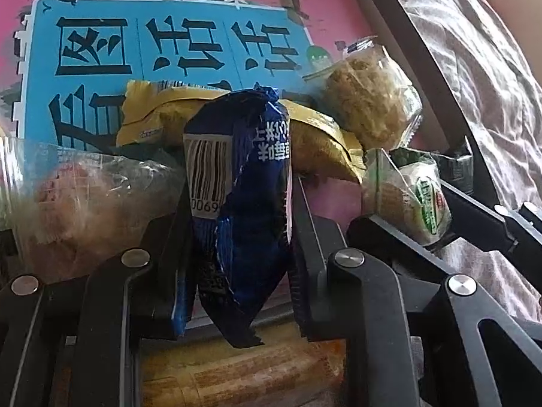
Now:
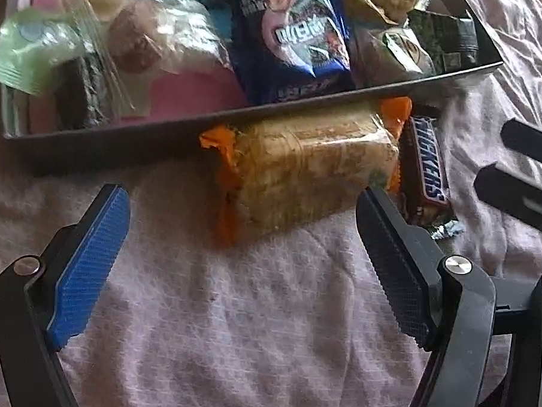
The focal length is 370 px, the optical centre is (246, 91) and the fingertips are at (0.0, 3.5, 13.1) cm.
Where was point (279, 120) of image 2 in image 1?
[178, 355]
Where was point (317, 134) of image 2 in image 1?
[227, 375]
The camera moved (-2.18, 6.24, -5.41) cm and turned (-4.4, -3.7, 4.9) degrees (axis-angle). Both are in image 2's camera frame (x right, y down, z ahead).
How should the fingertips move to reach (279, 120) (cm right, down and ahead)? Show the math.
Match in image 1: (178, 355)
Lens distortion: too large to triangulate
Estimated depth ≈ 15.1 cm
Right of the camera = (x - centre x) * depth / focal length = (279 - 246) * 15.1 / 370 = 1.3 cm
Down from the camera = (y - centre y) * depth / focal length = (120 - 91) * 15.1 / 370 = 1.2 cm
Offset = (right, down, depth) - fingertips = (1.3, 1.2, 15.1) - (0.0, 3.5, 13.1) = (1.3, -2.3, 2.0) cm
Between the fingers? no
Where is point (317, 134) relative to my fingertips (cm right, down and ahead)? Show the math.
Match in image 1: (227, 375)
Lens distortion: too large to triangulate
Estimated depth ≈ 14.8 cm
Right of the camera = (x - centre x) * depth / focal length = (317 - 246) * 14.8 / 370 = 2.8 cm
Down from the camera = (y - centre y) * depth / focal length = (134 - 91) * 14.8 / 370 = 1.7 cm
Offset = (right, down, depth) - fingertips = (2.8, 1.7, 14.8) - (0.0, 3.5, 13.1) = (2.8, -1.8, 1.7) cm
Between the fingers? no
